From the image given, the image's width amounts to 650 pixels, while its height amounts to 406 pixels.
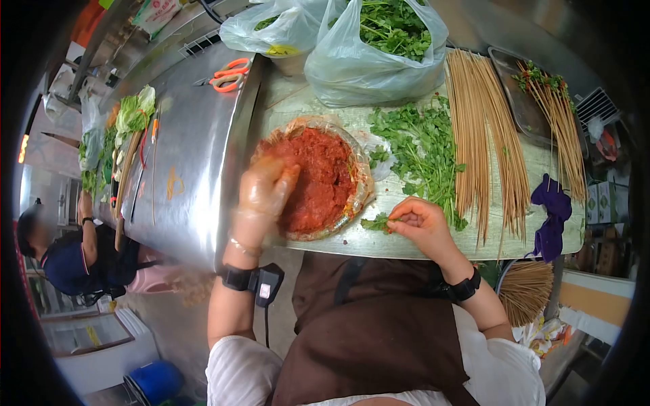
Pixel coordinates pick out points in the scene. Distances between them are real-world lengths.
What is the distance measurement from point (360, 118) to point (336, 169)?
0.434ft

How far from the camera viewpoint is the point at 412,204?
30.1cm

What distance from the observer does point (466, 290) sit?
266 mm

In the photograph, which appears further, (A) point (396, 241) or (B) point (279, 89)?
(B) point (279, 89)

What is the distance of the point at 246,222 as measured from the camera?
0.844ft

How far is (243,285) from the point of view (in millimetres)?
263

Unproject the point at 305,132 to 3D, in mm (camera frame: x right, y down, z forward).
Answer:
(-42, -132, 354)

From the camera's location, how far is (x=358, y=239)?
1.236 feet

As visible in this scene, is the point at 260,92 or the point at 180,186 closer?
the point at 180,186

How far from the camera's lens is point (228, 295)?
248mm

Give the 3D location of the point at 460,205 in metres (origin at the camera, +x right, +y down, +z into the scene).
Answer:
(0.247, 0.001, 0.332)

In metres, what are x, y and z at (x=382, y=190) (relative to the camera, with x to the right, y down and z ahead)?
(0.098, -0.027, 0.377)

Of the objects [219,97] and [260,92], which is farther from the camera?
[260,92]

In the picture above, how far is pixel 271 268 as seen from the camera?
277 mm

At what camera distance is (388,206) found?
37.0cm

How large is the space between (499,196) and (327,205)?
1.167 feet

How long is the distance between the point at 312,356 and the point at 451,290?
0.837 ft

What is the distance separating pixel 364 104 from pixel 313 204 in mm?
239

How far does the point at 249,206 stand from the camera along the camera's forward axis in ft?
0.846

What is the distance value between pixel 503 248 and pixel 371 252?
291mm

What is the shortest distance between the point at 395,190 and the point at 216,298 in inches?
14.07
